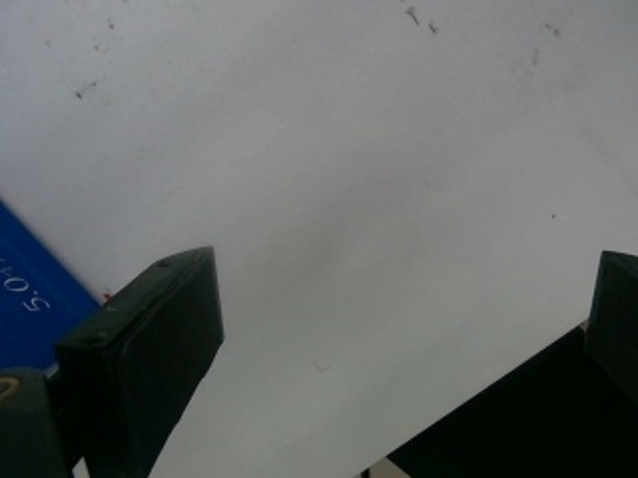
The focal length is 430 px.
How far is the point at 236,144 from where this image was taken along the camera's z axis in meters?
0.19

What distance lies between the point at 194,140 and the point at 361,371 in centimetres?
13.3

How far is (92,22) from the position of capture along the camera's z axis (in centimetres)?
18.5

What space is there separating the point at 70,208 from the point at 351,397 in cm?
15.7

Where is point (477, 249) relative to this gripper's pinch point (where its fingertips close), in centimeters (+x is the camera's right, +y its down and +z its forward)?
(5.4, -0.3, 8.4)

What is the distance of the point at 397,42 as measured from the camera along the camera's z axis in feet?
0.59

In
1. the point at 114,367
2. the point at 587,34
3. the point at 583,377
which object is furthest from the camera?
the point at 583,377

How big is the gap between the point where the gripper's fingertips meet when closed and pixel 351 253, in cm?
8.8

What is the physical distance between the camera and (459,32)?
177mm

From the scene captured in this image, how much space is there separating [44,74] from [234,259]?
109 mm

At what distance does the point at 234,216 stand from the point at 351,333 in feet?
0.26

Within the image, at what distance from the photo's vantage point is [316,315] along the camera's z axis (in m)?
0.21

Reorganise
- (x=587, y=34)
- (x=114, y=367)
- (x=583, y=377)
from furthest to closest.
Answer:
(x=583, y=377) > (x=587, y=34) > (x=114, y=367)

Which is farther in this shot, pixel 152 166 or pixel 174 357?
pixel 152 166

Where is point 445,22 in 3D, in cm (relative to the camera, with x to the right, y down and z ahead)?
(5.3, -9.1, 17.7)

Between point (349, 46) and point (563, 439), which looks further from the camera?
point (563, 439)

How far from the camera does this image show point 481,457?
22.2cm

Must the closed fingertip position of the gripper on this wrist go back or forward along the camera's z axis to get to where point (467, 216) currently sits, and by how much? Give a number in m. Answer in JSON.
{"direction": "forward", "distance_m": 0.081}

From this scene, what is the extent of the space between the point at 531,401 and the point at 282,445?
5.12 inches

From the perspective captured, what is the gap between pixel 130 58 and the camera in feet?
0.61

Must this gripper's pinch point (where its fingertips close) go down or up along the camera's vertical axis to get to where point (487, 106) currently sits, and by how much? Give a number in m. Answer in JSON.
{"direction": "up", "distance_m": 0.065}

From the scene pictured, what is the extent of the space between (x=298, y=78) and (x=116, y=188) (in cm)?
9.3

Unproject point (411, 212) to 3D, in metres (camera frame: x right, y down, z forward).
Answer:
(0.042, -0.012, 0.194)

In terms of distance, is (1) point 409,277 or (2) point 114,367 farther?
(1) point 409,277

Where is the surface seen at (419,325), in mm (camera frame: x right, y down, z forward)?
(49, 42, 205)

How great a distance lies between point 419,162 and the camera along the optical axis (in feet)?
0.62

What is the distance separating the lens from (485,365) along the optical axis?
0.21 metres
